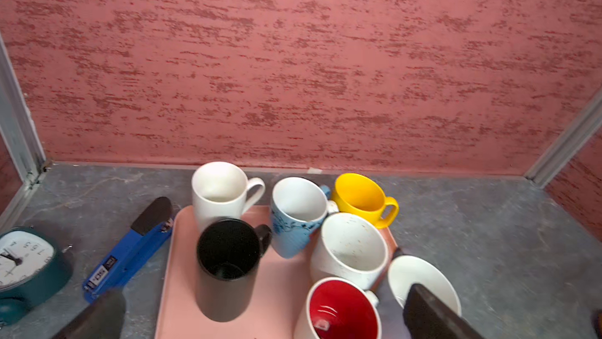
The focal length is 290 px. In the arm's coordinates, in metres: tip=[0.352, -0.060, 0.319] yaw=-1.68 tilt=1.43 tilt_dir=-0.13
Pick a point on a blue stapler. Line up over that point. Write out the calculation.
Blue stapler: pixel (130, 252)
Going straight down, the gripper lands: below the picture
Offset right in the picture ≈ -0.142 m
Offset up in the picture ≈ 0.189 m
Picture right, in the arm's axes = (cos(yaw), sin(yaw)) = (cos(-1.68), sin(-1.68)) = (-0.109, -0.994)
Picture up, in the arm's axes = (-sin(yaw), cos(yaw)) = (0.994, -0.109)
Move = offset right · picture right + offset up · picture up = -0.142 · (-0.109, -0.994) + 0.189 · (0.994, -0.109) = (0.203, 0.121) m
Goal = tip + move = (0.352, -0.060) + (0.203, 0.121) = (0.555, 0.061) m
Length of the move = √(0.203² + 0.121²) = 0.236 m
Already lined up (within 0.02 m)? 0.236 ≥ 0.02, so no
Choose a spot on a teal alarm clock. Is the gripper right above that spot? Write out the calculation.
Teal alarm clock: pixel (14, 265)
Going straight down, the gripper lands: below the picture
Offset right in the picture ≈ -0.262 m
Offset up in the picture ≈ 0.151 m
Picture right, in the arm's axes = (cos(yaw), sin(yaw)) = (cos(-1.68), sin(-1.68)) = (-0.109, -0.994)
Picture up, in the arm's axes = (-sin(yaw), cos(yaw)) = (0.994, -0.109)
Move = offset right · picture right + offset up · picture up = -0.262 · (-0.109, -0.994) + 0.151 · (0.994, -0.109) = (0.179, 0.244) m
Goal = tip + move = (0.352, -0.060) + (0.179, 0.244) = (0.531, 0.184) m
Length of the move = √(0.179² + 0.244²) = 0.303 m
Lined up (within 0.02 m)? 0.303 ≥ 0.02, so no
